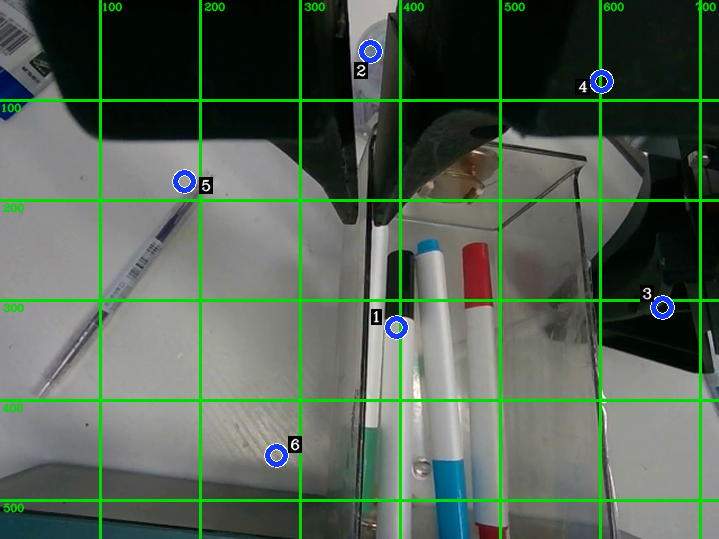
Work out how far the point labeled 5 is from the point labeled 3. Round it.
27 centimeters.
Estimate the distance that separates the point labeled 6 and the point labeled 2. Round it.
24 centimeters.
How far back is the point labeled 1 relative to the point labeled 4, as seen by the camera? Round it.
15 centimeters.
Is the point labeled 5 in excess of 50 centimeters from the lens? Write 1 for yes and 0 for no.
0
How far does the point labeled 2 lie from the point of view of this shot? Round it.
27 centimeters.
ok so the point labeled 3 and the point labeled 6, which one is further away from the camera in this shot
The point labeled 6.
